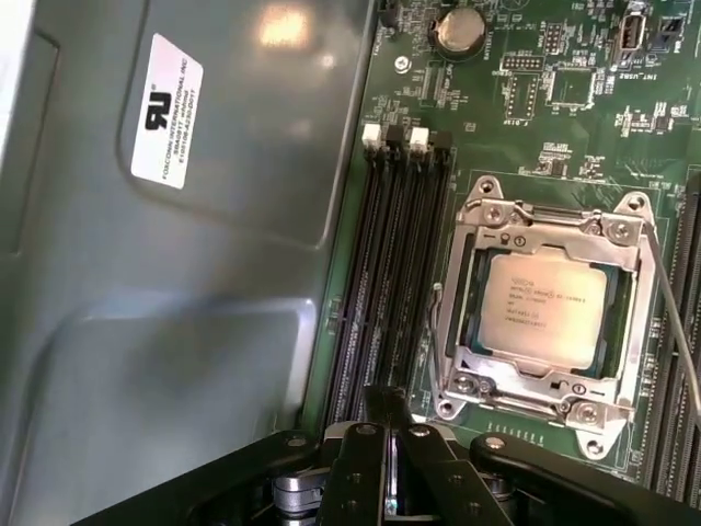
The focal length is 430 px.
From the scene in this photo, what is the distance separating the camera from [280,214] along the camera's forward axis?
0.504 feet

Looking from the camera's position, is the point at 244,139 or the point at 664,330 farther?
the point at 664,330

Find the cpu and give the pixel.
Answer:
[546,311]

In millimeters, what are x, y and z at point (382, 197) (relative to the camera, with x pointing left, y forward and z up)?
(-14, 190, 31)

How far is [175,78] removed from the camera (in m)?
0.096

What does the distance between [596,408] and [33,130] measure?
7.27 inches

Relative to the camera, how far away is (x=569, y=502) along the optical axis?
0.088 metres

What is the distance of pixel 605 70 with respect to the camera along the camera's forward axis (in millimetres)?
171

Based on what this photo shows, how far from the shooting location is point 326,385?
0.635 feet

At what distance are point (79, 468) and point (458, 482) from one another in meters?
0.081

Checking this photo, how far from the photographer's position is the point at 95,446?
9.6 cm

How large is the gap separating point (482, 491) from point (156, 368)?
0.269 feet

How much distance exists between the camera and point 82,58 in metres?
0.075

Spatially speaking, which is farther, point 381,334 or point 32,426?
point 381,334

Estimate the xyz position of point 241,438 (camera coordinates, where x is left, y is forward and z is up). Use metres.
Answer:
(0.041, 0.161, -0.064)

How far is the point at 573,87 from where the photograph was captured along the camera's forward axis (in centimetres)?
17.4

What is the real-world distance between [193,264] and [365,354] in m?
0.098

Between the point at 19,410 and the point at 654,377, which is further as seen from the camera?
the point at 654,377
